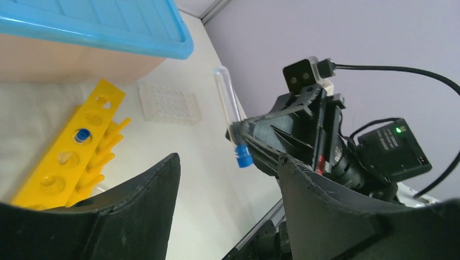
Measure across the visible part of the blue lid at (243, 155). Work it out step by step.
Actual size ≈ 1.9 cm
Endpoints: (240, 145), (247, 166)
Apparent size = √((247 − 240)² + (166 − 145)²) = 22 px
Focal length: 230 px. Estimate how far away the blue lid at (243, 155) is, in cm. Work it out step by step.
Depth = focal length × actual size / apparent size = 230 × 1.9 / 22 = 19.9 cm
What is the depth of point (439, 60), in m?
0.57
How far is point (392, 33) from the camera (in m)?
0.61
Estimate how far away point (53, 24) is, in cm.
24.0
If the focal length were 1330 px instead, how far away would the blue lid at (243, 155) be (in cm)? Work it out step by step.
Depth = focal length × actual size / apparent size = 1330 × 1.9 / 22 = 114.9 cm
